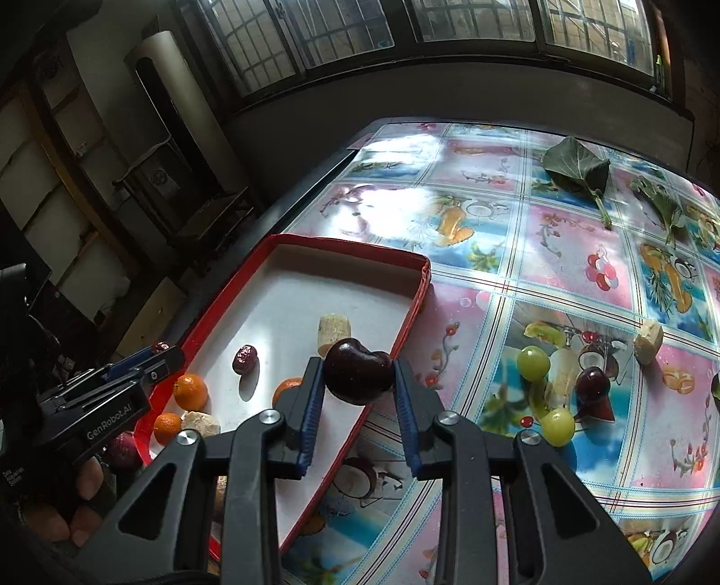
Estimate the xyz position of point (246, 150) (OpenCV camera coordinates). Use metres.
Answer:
(-0.769, -1.019, 1.635)

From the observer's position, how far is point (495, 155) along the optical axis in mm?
347

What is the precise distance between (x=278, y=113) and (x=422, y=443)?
177.1 centimetres

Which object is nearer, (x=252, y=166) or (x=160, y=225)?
(x=160, y=225)

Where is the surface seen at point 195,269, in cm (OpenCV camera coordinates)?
(-99.8, -16.9, 149.8)

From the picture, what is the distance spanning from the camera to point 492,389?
0.563ft

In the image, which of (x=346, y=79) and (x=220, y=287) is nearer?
(x=220, y=287)

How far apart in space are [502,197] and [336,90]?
49.81 inches

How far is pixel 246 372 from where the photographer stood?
239mm

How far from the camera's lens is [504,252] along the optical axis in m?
0.24

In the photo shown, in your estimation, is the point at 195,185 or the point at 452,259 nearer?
the point at 452,259

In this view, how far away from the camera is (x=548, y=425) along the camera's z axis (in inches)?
5.06

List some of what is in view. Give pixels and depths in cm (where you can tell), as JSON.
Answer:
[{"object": "glossy fruit-print cloth", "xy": [562, 261], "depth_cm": 21.1}, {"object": "dark cherry", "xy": [358, 371], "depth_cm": 11.0}, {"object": "pale chunk", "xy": [649, 335]}]

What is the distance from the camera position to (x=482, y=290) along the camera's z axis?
22.4 centimetres

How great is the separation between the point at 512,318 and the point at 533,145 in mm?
335

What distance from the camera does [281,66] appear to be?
127.3 centimetres

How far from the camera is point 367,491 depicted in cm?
15.3

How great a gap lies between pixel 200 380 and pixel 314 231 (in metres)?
0.23
